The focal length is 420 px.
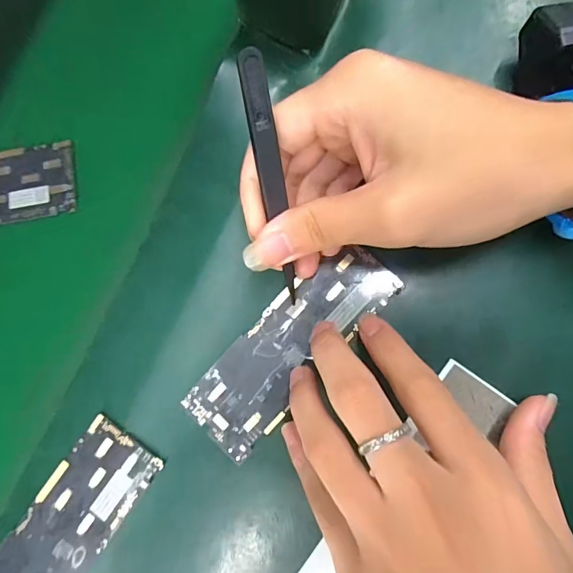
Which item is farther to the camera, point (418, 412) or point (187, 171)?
point (187, 171)

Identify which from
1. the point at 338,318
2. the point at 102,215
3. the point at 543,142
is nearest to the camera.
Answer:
the point at 543,142

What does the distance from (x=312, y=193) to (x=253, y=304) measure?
0.07m

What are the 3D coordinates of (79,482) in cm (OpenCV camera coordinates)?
(-10.9, 10.3, 22.0)

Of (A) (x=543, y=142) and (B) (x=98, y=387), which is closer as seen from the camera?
(A) (x=543, y=142)

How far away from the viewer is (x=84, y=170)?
0.813 feet

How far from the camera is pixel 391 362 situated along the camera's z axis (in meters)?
0.18

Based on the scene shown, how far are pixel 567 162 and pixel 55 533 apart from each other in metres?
0.29

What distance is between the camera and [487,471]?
15.3 centimetres

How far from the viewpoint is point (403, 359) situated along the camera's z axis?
18.3 cm

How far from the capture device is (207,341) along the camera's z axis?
0.731 feet

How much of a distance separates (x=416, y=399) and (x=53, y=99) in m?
0.26

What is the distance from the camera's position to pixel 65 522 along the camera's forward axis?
0.720 feet

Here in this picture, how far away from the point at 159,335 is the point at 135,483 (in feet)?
0.25

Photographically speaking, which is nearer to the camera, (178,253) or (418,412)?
(418,412)

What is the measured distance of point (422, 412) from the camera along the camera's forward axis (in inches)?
6.61

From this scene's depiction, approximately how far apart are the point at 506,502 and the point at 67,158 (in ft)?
0.91

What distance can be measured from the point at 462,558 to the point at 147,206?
0.710ft

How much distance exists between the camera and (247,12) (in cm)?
22.0

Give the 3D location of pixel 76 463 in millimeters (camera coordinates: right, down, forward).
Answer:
(-110, 93, 220)

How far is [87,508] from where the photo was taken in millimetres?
219

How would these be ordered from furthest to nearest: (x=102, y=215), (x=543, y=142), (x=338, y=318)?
(x=102, y=215) → (x=338, y=318) → (x=543, y=142)

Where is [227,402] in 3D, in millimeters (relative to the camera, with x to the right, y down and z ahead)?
(-31, 61, 219)
